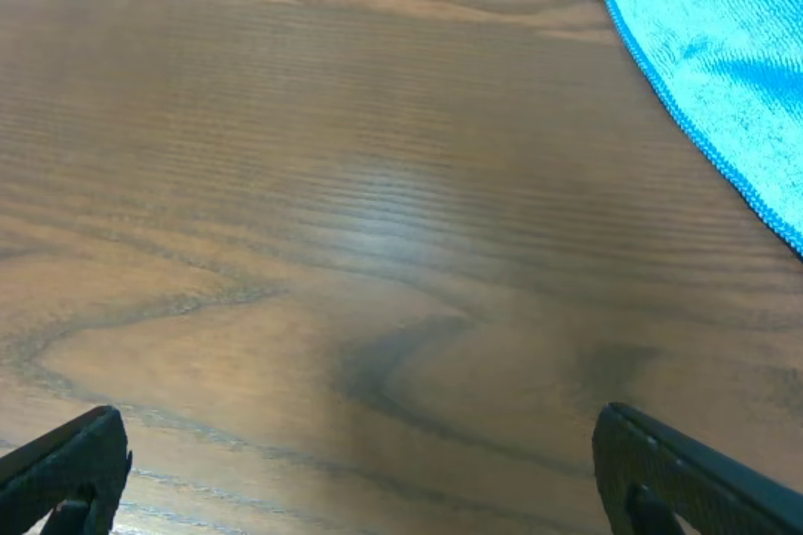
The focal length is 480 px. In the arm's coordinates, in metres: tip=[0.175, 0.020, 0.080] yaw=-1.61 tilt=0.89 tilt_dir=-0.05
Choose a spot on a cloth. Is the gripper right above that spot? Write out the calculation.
Cloth: at (732, 54)
Where the gripper would land: (350, 470)
Offset right in the picture ~ 0.205 m
Offset up in the picture ~ 0.208 m
Picture right, in the arm's axes = (cos(yaw), sin(yaw)) = (cos(-1.61), sin(-1.61)) = (-0.039, -0.999)
Picture up, in the arm's axes = (-sin(yaw), cos(yaw)) = (0.999, -0.039)
Move = offset right * picture right + offset up * picture up = 0.205 * (-0.039, -0.999) + 0.208 * (0.999, -0.039) = (0.200, -0.213) m
Target = tip + move = (0.175, 0.020) + (0.200, -0.213) = (0.375, -0.193) m
Distance to move = sqrt(0.200**2 + (-0.213)**2) = 0.292 m
Lined up (within 0.02 m)? 0.292 >= 0.02, so no
